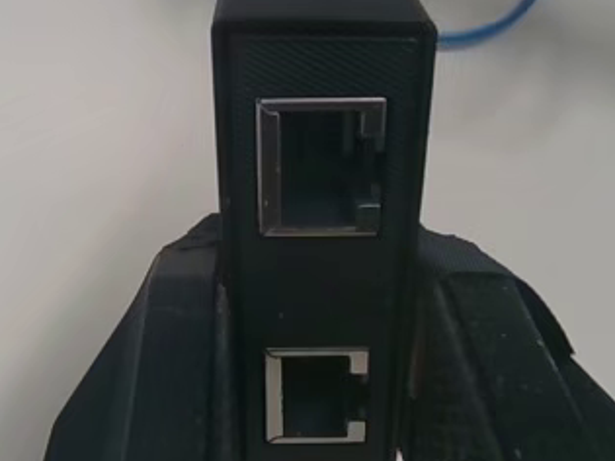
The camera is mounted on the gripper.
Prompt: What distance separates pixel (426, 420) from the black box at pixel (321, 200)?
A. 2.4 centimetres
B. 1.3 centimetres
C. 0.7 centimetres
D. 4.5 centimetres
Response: A.

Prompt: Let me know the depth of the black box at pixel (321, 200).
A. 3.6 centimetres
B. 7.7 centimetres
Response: B.

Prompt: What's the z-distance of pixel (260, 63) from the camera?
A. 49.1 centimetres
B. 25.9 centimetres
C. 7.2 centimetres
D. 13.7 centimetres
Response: C.

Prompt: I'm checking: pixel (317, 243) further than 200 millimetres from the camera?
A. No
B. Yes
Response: A.

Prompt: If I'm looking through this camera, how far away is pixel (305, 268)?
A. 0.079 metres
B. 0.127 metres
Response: A.

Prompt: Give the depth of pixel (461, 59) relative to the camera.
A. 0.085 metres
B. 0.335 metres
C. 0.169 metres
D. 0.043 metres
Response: B.

